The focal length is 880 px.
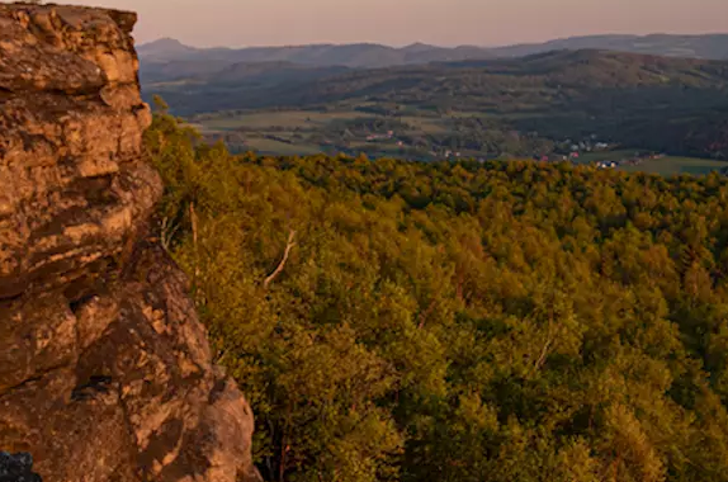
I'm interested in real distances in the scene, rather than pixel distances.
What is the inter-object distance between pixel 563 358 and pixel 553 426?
9.40 meters

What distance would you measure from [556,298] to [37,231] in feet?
155

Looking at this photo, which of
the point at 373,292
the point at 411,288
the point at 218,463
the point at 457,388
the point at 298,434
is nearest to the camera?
the point at 218,463

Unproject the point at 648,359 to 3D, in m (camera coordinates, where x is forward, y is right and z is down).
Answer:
(63.79, 20.94, 8.81)

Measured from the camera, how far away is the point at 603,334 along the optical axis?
226 feet

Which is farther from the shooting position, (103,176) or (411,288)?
(411,288)

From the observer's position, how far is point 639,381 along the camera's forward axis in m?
61.4

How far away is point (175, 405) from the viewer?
25756mm

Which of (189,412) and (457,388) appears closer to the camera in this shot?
(189,412)

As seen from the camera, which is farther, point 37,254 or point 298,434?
point 298,434

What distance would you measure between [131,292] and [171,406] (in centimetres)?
325

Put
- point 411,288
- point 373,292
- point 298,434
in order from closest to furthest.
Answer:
point 298,434 → point 373,292 → point 411,288

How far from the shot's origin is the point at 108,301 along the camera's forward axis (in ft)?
80.0

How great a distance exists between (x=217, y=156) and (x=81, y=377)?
3059 centimetres

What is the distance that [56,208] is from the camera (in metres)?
22.9

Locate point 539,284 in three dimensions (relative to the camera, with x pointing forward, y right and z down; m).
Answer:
(74.82, 15.06, 3.75)

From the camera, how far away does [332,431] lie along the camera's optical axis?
1447 inches

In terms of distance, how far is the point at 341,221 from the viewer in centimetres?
7857

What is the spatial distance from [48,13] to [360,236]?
50.7 metres

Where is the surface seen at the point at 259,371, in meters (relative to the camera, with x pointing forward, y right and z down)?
(37.81, -3.82, 4.99)

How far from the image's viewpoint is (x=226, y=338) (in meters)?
37.8

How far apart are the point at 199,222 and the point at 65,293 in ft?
78.6

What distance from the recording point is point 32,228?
21999mm
